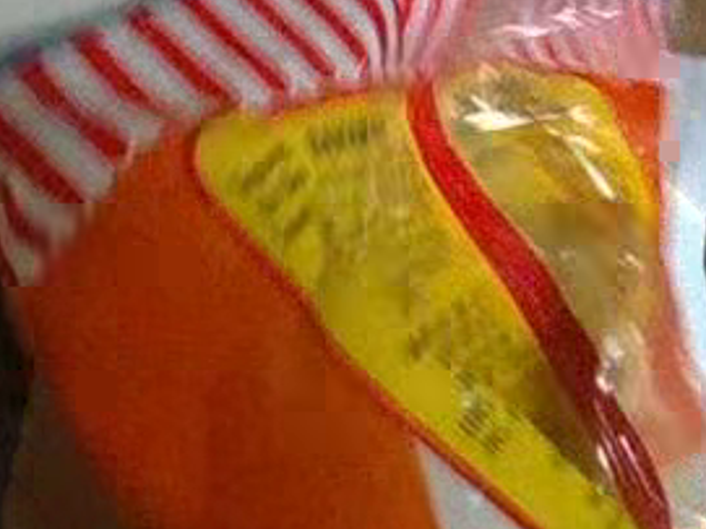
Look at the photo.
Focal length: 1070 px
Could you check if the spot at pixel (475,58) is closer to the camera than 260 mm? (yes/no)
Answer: Yes.
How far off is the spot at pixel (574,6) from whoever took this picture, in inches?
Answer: Around 5.0 in.
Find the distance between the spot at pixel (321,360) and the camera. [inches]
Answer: Around 3.3 in.
